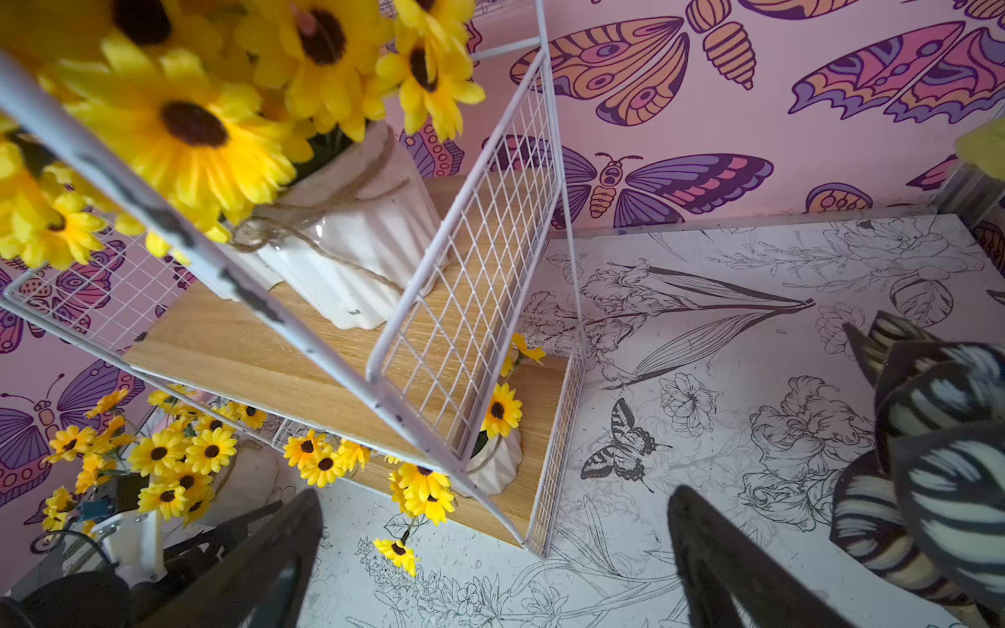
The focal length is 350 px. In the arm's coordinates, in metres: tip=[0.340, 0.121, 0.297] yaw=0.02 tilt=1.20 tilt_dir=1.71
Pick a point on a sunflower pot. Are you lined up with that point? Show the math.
Sunflower pot: pixel (378, 234)
Spot straight below the gripper: (595, 600)
Offset right in the picture ≈ -0.054 m
Offset up in the picture ≈ 0.110 m
Picture right, in the arm's axes = (cos(yaw), sin(yaw)) = (cos(0.02), sin(0.02)) = (1.000, 0.020)
Picture up, in the arm's axes = (-sin(yaw), cos(yaw)) = (-0.020, 1.000)
Move = offset right × picture right + offset up × picture up = -0.054 × (1.000, 0.020) + 0.110 × (-0.020, 1.000) = (-0.056, 0.109) m
Target = tip + move = (0.340, 0.121) + (-0.056, 0.109) = (0.284, 0.230) m
Length of the move = √((-0.056)² + 0.109²) = 0.123 m
Lined up (within 0.02 m)? 0.123 ≥ 0.02, so no
